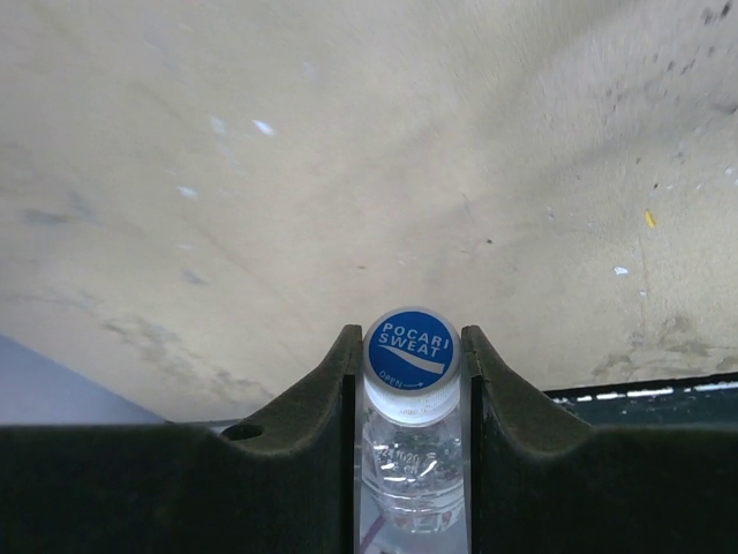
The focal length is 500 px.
### please estimate depth for point (657, 336)
Report lengths in meters.
About 0.236m

### Range to point (525, 444)? Report lengths in meters.
About 0.061m

### Find the depth of point (16, 130). Report lengths in meters.
About 0.263m

